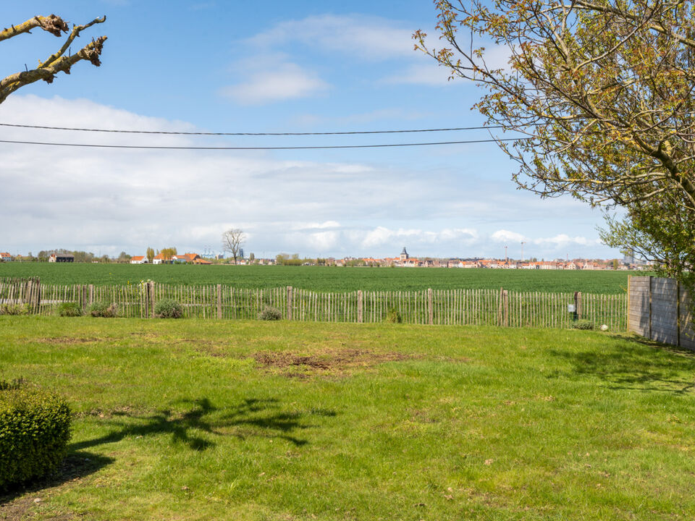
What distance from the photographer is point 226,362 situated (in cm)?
1298

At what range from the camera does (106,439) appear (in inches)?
294

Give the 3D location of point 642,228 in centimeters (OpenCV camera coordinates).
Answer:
(803, -87, 1455)

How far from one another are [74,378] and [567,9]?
450 inches

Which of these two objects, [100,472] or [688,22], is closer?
[100,472]

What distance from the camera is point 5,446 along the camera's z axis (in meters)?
5.42

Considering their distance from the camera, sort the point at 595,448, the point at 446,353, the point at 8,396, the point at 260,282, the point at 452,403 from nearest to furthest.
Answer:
the point at 8,396 → the point at 595,448 → the point at 452,403 → the point at 446,353 → the point at 260,282

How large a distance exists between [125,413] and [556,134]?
9.25m

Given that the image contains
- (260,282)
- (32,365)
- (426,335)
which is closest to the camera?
(32,365)

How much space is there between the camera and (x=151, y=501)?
5526 mm

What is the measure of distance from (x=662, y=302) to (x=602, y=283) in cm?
5380

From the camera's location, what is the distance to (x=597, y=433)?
7798mm

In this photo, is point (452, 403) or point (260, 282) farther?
point (260, 282)

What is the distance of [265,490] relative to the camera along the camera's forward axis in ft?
19.1

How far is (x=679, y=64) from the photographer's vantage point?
10.9 m

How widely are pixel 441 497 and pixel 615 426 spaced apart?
3.97 m

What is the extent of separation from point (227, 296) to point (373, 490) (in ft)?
67.3

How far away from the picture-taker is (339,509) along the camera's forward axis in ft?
17.7

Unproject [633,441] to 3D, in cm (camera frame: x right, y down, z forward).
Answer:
(400, 253, 746)

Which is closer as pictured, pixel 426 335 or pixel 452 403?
pixel 452 403

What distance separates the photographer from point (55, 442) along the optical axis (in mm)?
5939

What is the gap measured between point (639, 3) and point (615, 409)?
665 centimetres

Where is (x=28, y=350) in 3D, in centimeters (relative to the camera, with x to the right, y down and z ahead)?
(-830, 235, 1416)
